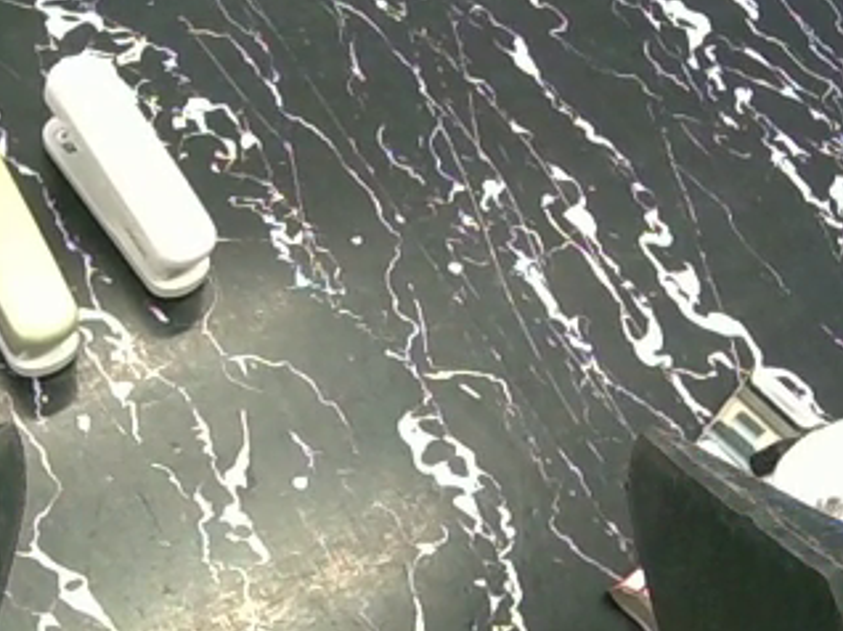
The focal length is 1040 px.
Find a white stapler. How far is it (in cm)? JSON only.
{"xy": [102, 144], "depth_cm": 43.0}
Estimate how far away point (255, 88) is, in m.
0.52
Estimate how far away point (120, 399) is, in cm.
42.5
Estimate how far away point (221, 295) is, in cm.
46.0
